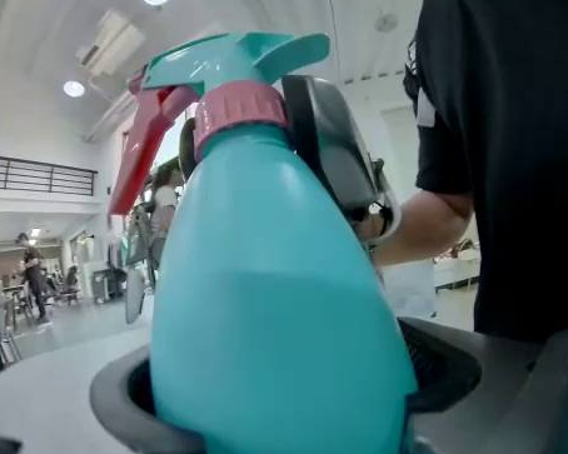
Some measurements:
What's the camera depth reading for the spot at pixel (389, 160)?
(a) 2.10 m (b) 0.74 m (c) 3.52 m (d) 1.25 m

(a)

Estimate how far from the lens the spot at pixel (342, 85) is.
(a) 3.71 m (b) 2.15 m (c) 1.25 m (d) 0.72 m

(b)

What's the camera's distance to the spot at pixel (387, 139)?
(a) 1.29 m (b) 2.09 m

(b)

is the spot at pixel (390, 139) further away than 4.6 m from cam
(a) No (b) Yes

(a)

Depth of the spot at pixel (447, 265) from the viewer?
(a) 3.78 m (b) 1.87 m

(b)

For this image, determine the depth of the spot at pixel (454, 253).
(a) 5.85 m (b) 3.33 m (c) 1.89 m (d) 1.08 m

(c)

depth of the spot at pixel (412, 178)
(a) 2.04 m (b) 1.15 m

(a)

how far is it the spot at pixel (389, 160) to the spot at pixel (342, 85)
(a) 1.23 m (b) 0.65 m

(a)

